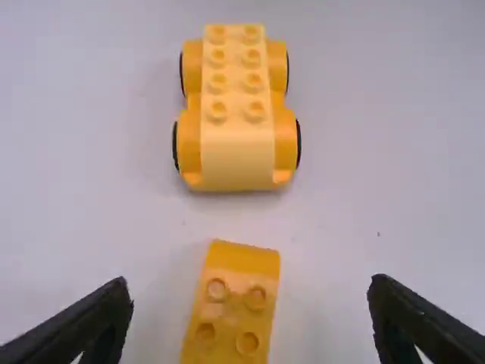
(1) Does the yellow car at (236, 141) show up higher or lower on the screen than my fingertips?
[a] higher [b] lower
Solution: [a] higher
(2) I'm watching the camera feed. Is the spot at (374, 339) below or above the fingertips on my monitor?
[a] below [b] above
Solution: [a] below
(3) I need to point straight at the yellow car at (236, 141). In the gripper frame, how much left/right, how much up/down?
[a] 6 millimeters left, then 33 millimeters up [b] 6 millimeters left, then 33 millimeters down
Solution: [a] 6 millimeters left, then 33 millimeters up
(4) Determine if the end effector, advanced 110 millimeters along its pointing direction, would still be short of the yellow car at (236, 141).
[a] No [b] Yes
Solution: [a] No
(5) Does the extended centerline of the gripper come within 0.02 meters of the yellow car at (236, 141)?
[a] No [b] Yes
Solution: [a] No
